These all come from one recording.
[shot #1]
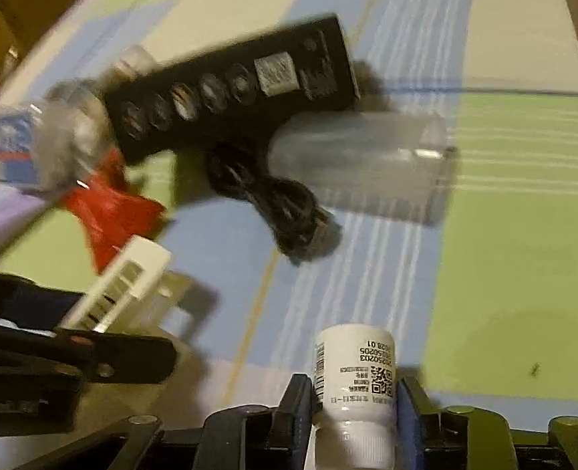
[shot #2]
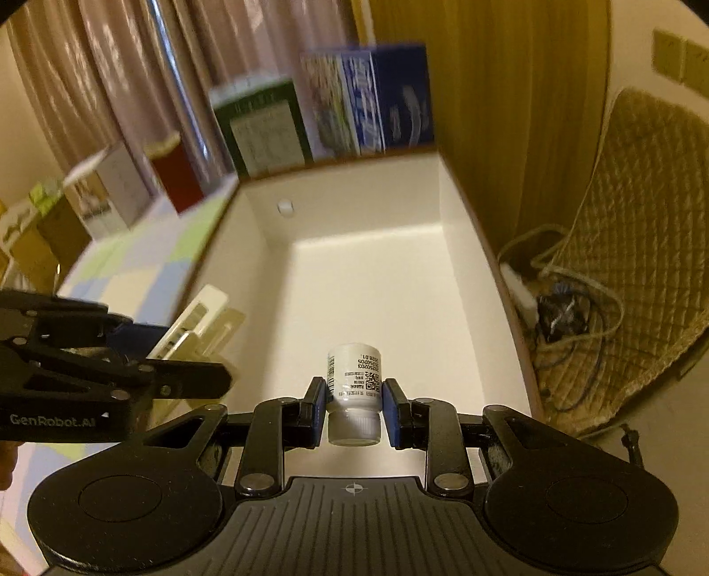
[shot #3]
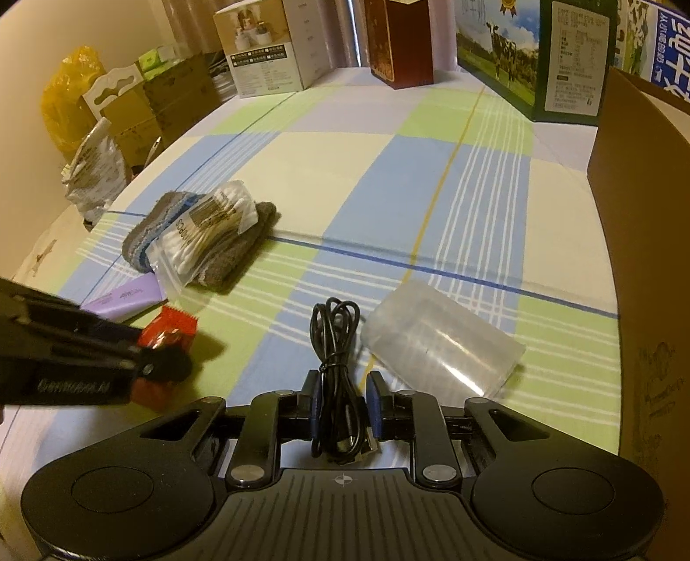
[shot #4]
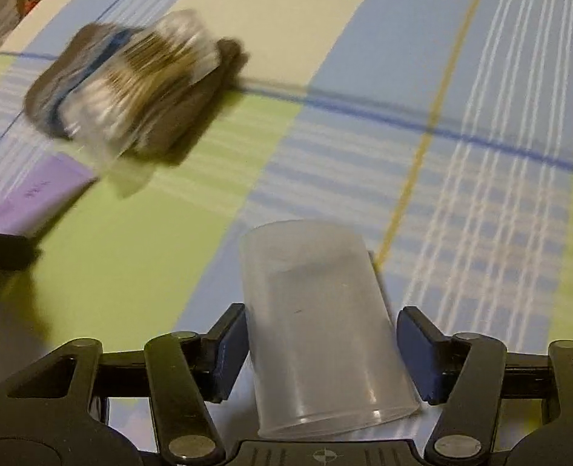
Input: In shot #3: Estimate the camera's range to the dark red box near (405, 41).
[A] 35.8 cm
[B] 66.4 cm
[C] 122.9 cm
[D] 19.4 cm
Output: [A] 35.8 cm
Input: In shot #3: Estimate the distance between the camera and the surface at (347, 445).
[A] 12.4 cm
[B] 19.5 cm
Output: [A] 12.4 cm
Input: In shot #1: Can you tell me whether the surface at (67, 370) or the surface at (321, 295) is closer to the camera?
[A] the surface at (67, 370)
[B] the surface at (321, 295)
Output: [A] the surface at (67, 370)
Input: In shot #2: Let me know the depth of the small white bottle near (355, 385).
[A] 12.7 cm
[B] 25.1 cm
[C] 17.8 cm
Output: [A] 12.7 cm
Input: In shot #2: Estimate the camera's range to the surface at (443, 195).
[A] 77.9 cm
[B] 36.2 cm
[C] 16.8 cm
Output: [B] 36.2 cm
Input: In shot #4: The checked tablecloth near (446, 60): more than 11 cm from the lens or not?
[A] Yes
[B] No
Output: [A] Yes
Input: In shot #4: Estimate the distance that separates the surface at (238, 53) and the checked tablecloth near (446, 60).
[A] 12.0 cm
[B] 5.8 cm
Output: [A] 12.0 cm
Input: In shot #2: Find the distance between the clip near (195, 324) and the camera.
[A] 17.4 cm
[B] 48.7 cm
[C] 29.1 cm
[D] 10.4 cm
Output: [A] 17.4 cm
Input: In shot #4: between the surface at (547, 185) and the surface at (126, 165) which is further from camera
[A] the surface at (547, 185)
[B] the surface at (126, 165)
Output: [B] the surface at (126, 165)
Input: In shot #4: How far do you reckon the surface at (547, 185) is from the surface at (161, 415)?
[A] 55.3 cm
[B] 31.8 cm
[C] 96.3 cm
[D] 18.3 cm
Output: [D] 18.3 cm
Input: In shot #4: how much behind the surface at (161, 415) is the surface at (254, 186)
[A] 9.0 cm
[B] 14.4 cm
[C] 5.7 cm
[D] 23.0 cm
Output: [B] 14.4 cm
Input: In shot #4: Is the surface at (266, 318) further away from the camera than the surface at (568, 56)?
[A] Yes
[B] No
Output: [B] No
